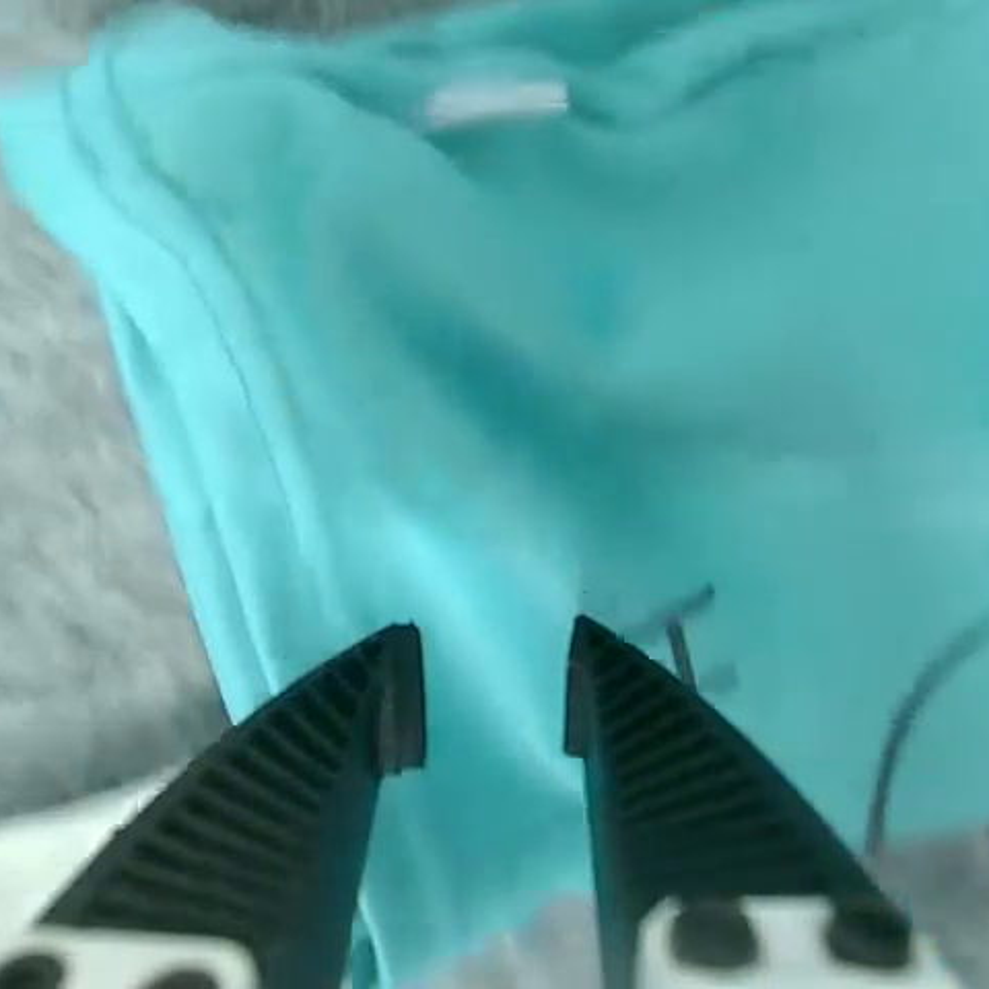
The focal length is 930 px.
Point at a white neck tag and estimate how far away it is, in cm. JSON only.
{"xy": [497, 101], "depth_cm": 12.5}
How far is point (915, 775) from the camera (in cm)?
16.3
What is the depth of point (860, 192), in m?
0.13
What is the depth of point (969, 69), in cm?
12.7
